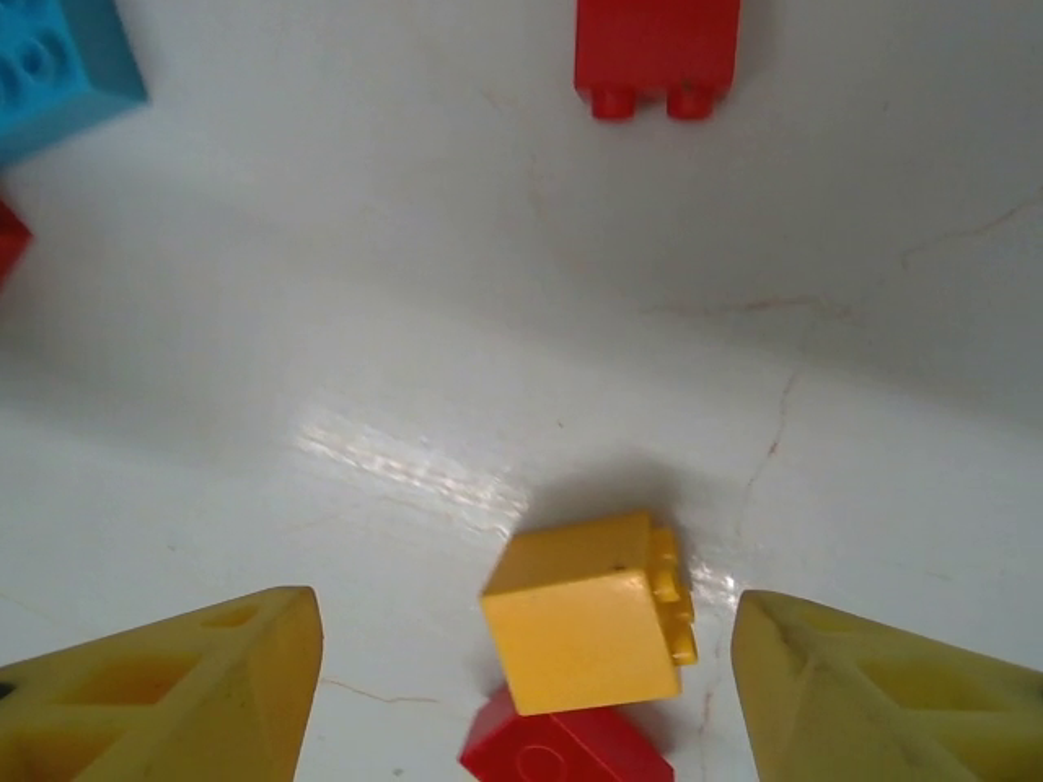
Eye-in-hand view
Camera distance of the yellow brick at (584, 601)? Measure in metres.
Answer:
0.138 metres.
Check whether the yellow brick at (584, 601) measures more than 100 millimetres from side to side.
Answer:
No.
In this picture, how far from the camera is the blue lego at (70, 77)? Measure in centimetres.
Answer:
15.0 centimetres.
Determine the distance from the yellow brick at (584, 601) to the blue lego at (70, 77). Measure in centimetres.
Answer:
17.0 centimetres.
